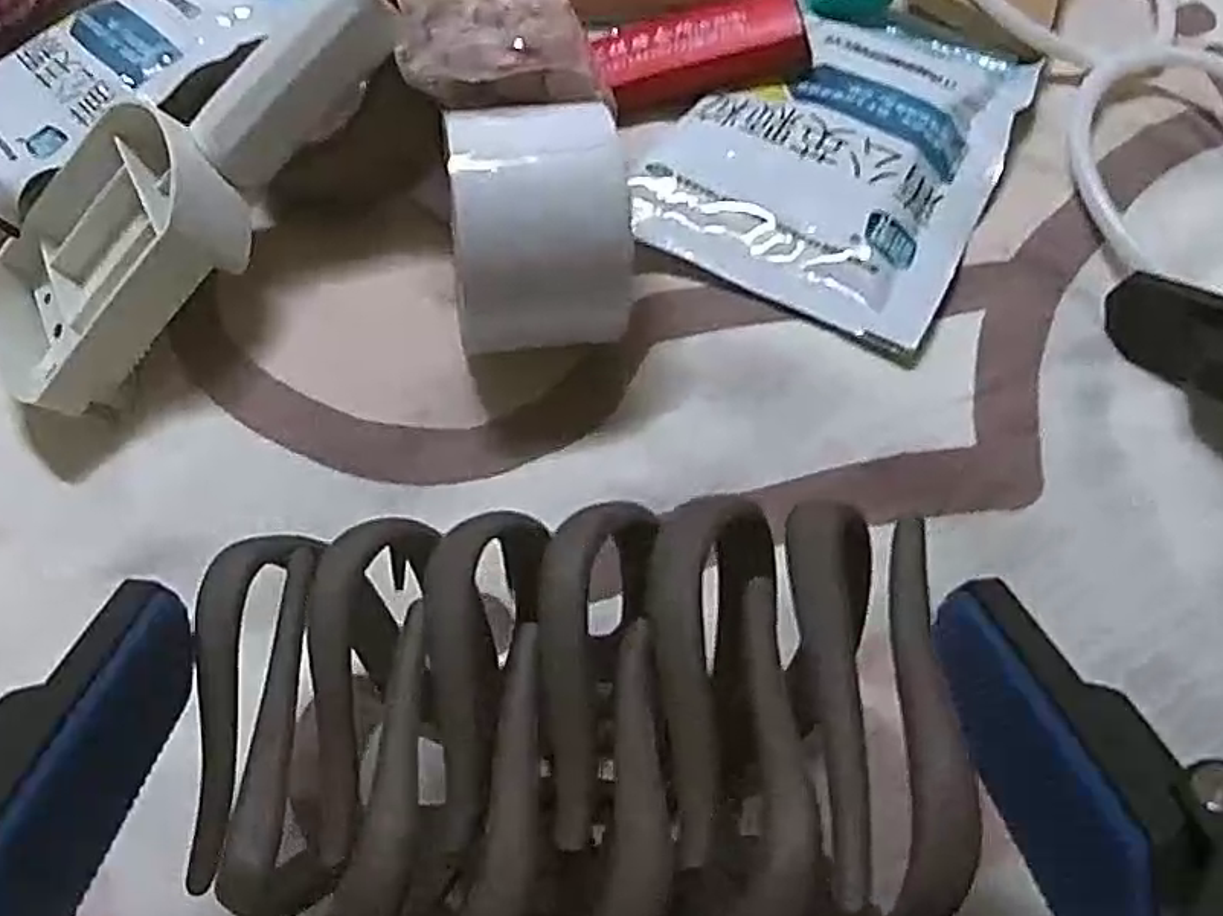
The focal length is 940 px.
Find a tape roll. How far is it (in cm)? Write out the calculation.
Position in the image: (532, 230)
Edges: (528, 102), (554, 347)
Size in the image = √((554 − 528)² + (347 − 102)²) = 246 px
True size ≈ 4.1 cm
Distance = focal length × true size ÷ size in the image = 940 × 4.1 ÷ 246 = 15.7 cm
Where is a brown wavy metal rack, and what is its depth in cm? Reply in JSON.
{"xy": [581, 749], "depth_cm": 9.7}
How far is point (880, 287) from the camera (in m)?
0.162
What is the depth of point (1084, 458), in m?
0.144
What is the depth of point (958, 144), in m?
0.180
